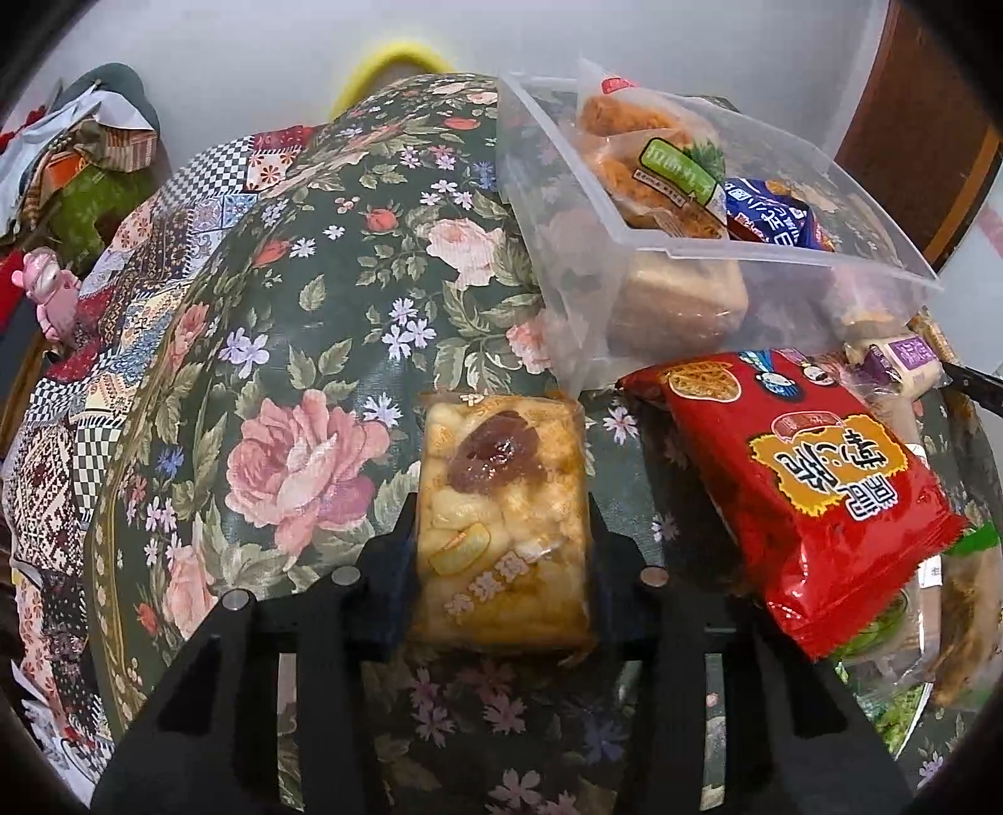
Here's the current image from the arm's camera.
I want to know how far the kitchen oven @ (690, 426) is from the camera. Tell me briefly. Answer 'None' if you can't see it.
None
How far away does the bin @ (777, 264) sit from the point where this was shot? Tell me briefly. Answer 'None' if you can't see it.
Maybe 3.3 in.
